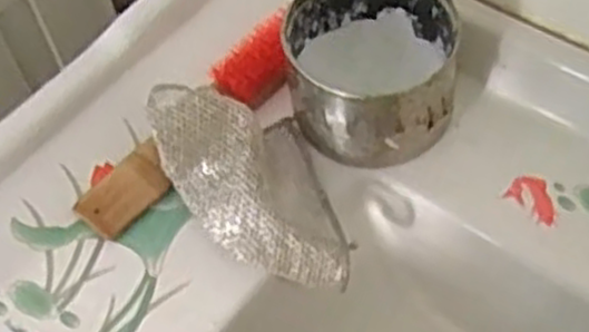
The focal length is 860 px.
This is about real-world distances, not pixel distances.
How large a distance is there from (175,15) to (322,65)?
0.108 meters

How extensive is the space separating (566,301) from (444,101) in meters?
0.133

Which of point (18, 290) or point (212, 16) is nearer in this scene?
point (18, 290)

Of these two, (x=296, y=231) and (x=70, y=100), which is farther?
(x=70, y=100)

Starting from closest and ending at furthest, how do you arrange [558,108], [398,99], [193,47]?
[398,99]
[558,108]
[193,47]

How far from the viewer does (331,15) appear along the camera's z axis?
21.29 inches

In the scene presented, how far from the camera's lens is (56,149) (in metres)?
0.530

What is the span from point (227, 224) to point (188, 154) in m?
0.045

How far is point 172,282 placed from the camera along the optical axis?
19.37 inches

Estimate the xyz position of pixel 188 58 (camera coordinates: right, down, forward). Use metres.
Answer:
(-0.071, -0.072, 0.581)

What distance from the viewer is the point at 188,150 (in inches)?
19.13

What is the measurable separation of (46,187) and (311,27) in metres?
0.186

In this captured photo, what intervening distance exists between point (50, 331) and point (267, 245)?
0.414 feet

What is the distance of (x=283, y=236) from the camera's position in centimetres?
47.8

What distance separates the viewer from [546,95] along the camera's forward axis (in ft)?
1.697

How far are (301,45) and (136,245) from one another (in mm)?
155

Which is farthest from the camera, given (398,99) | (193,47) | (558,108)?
(193,47)

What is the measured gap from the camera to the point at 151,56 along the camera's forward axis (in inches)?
22.33

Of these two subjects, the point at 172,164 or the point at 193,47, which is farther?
the point at 193,47

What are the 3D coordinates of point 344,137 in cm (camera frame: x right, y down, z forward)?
(3.0, -1.7, 50.8)

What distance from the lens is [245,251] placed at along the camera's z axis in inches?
18.90

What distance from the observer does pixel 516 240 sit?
0.488m

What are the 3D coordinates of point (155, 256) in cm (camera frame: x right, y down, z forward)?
(-7.9, 5.2, 50.1)
